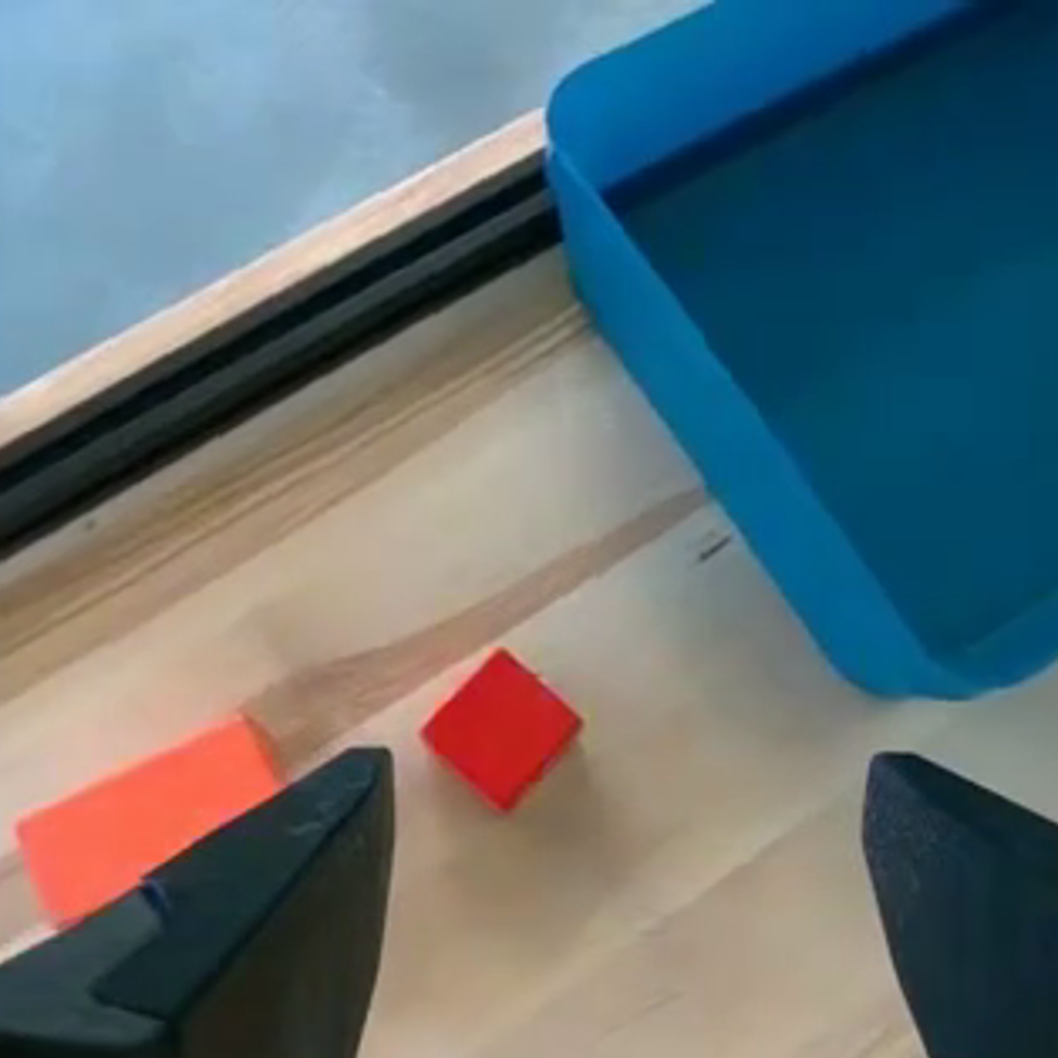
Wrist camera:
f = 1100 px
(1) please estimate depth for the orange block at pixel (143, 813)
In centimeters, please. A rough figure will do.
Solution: 26
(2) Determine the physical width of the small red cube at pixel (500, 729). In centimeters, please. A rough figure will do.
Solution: 3
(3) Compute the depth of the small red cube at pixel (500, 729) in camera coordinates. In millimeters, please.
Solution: 268
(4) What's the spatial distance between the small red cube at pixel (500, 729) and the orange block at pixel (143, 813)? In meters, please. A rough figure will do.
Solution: 0.09
